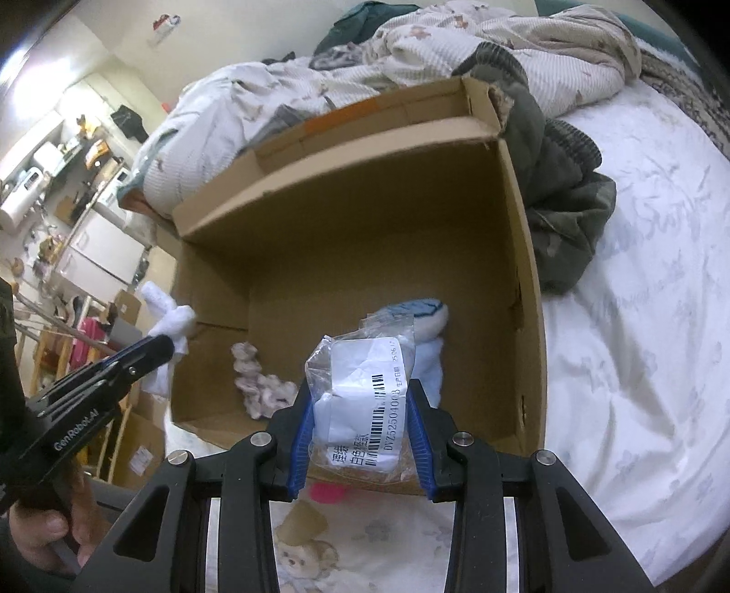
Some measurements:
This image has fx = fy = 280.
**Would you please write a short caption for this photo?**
Gripper holding a labelled plastic packet

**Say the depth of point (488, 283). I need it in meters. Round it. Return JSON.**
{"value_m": 0.20}

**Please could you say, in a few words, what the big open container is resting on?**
A white patterned sheet

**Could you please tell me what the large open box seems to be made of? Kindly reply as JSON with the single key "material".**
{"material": "cardboard"}

